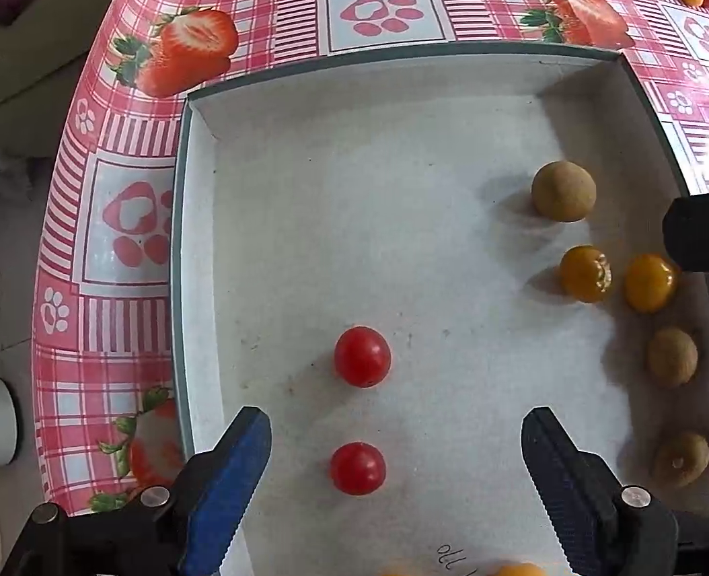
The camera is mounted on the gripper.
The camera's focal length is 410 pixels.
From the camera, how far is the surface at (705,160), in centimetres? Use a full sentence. The surface at (705,160) appears at a camera distance of 16.6 centimetres.
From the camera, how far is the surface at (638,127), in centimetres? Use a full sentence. The surface at (638,127) appears at a camera distance of 15.0 centimetres.
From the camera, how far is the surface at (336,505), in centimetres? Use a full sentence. The surface at (336,505) appears at a camera distance of 14.9 centimetres.
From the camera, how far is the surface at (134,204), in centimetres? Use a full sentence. The surface at (134,204) appears at a camera distance of 18.1 centimetres.
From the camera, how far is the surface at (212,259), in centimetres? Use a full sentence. The surface at (212,259) appears at a camera distance of 18.0 centimetres.
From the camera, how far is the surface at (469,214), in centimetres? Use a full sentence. The surface at (469,214) appears at a camera distance of 16.9 centimetres.
